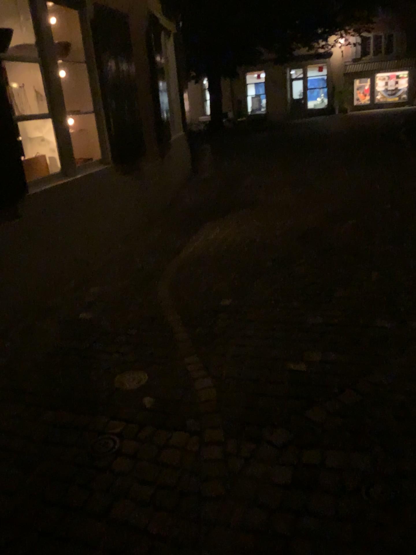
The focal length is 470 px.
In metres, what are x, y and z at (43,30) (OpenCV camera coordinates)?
(-1.33, -1.96, 3.78)

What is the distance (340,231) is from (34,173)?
2.93m

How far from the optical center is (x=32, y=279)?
3.50m

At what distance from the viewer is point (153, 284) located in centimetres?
388

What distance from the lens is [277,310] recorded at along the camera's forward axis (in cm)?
323

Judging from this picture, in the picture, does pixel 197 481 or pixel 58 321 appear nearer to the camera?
pixel 197 481

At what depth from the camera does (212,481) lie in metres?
1.89

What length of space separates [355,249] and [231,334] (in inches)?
70.9

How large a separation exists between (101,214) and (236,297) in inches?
71.1

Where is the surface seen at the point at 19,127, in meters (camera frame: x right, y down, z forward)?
(-1.36, -1.04, 3.37)

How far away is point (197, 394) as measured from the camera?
7.97 ft

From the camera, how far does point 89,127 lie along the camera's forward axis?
467 cm

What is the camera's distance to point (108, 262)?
4.26 metres

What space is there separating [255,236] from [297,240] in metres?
0.45

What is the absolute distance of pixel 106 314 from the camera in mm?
3434

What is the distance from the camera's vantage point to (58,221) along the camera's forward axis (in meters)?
3.85

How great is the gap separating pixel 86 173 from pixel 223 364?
2.58 metres

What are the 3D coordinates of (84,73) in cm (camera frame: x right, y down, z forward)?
(-122, -196, 461)

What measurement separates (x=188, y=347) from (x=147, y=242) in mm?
2108
